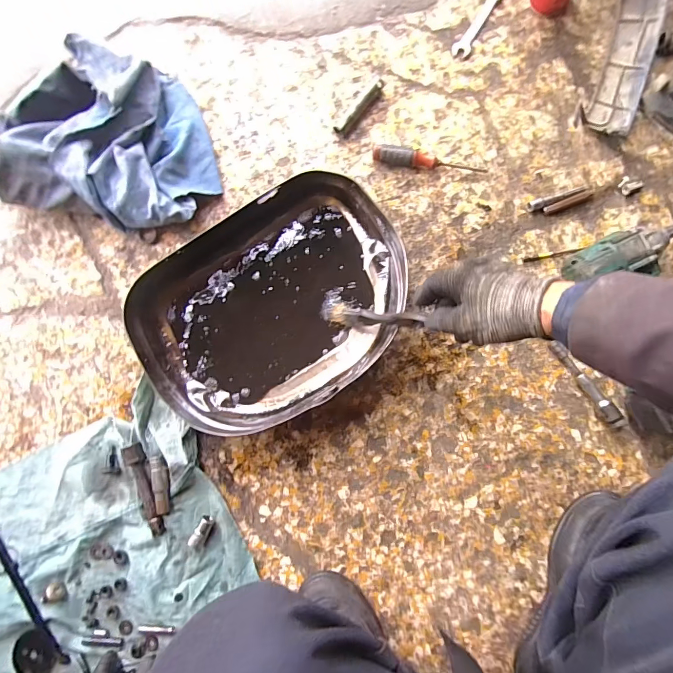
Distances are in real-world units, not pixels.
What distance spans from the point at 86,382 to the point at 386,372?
1.445ft

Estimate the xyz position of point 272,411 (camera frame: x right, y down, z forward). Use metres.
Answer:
(-0.087, 0.101, 0.528)

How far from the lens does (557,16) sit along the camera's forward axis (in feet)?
1.890

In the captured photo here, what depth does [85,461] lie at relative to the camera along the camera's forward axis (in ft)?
1.833

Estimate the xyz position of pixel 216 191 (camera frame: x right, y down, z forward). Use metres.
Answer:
(-0.176, -0.213, 0.572)

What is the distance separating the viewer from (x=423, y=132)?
1.875ft

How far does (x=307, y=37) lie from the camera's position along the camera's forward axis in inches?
23.43

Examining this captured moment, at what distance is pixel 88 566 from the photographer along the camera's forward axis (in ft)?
1.792

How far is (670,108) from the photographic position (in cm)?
52.0

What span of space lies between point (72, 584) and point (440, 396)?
576mm

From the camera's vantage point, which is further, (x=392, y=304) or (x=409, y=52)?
(x=409, y=52)

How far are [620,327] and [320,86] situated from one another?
53.8cm

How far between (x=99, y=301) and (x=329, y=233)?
1.190ft

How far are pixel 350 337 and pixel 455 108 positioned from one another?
371 millimetres

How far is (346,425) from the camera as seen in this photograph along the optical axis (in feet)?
1.781

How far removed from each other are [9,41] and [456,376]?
1021mm

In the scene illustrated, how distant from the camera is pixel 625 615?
0.226 meters

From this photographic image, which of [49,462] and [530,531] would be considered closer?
[530,531]

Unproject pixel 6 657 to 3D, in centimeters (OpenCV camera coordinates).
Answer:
(-46.6, 45.3, 55.0)

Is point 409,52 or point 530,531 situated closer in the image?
point 530,531

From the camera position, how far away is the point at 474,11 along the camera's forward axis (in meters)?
0.580
